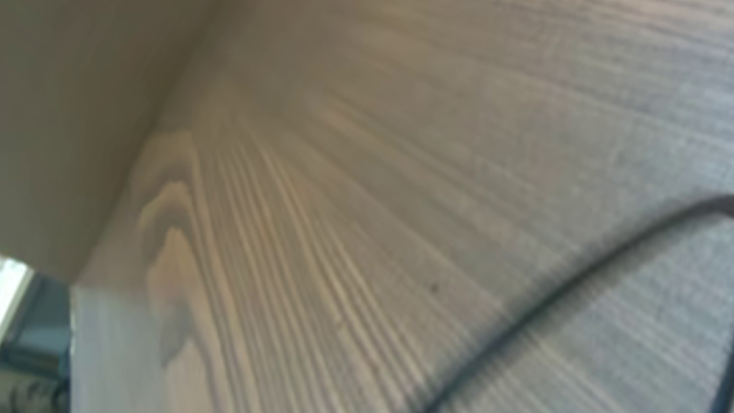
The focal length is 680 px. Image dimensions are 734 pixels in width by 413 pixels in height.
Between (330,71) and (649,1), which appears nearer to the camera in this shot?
(649,1)

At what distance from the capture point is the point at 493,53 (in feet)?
0.850

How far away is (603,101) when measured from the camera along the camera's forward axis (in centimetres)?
20.6

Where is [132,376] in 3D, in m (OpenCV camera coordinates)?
(-0.158, 0.114, 0.442)

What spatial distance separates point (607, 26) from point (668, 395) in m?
0.116

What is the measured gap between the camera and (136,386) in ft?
1.410

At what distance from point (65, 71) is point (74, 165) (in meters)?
0.093

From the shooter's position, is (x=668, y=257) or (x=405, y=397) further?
(x=405, y=397)

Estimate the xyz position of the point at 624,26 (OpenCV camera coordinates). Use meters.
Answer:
(0.078, -0.055, 0.211)

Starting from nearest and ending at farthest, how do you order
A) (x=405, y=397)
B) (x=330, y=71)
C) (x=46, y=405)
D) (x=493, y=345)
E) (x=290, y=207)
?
(x=493, y=345) < (x=405, y=397) < (x=290, y=207) < (x=330, y=71) < (x=46, y=405)

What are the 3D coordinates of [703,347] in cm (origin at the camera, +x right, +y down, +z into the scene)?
(7.4, 3.1, 15.4)

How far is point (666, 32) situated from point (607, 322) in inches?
3.35

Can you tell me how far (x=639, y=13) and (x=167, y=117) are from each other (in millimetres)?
502

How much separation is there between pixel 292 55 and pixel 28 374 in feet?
7.321

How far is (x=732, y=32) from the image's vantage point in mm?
181

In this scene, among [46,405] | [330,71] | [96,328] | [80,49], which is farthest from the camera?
[46,405]

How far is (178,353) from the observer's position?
39.2 centimetres

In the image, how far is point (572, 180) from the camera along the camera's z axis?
0.204 m

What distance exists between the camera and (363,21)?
14.25 inches

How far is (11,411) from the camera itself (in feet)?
7.385

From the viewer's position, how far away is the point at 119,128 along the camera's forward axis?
651mm

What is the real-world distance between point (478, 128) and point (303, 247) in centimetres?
11.1

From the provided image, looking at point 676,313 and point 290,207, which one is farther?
point 290,207
